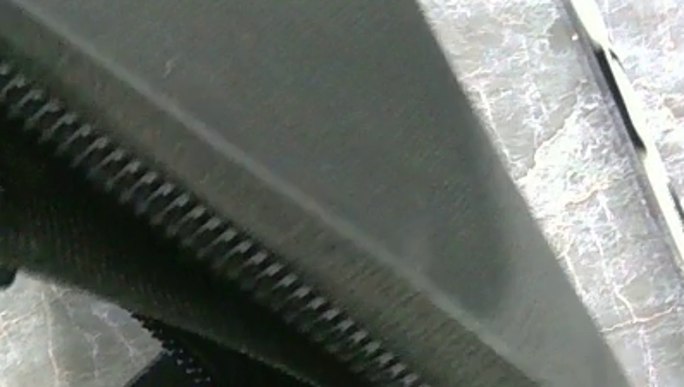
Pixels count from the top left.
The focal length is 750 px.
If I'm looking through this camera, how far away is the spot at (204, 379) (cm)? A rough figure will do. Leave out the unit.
9
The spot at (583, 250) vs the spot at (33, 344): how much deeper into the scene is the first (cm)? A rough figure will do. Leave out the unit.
8
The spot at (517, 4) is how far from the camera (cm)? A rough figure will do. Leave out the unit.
28
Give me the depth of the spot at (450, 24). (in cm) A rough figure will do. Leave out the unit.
27
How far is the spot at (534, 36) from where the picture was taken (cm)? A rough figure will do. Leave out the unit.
28
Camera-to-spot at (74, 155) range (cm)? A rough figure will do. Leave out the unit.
8
